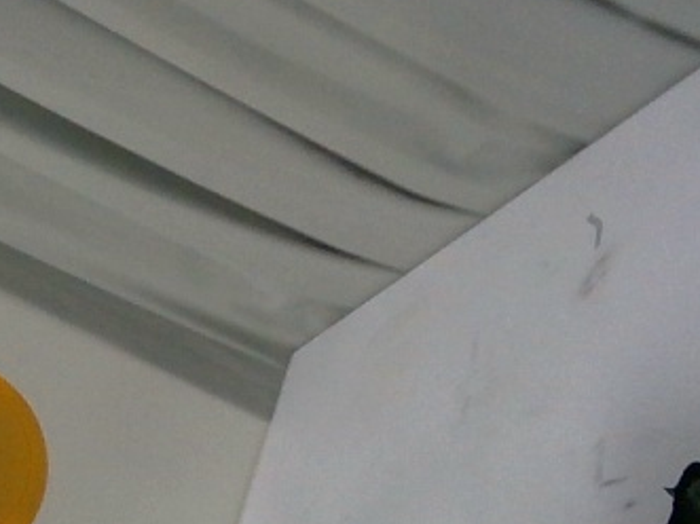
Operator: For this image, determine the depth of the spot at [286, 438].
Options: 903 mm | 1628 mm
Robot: 903 mm
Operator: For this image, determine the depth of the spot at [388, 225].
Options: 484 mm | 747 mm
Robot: 747 mm
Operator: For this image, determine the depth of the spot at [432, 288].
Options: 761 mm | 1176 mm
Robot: 761 mm
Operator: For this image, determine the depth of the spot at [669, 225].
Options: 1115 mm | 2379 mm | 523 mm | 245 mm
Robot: 523 mm
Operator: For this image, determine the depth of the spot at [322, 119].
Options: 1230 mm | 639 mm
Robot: 639 mm
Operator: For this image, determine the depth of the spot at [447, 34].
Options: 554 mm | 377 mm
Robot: 554 mm
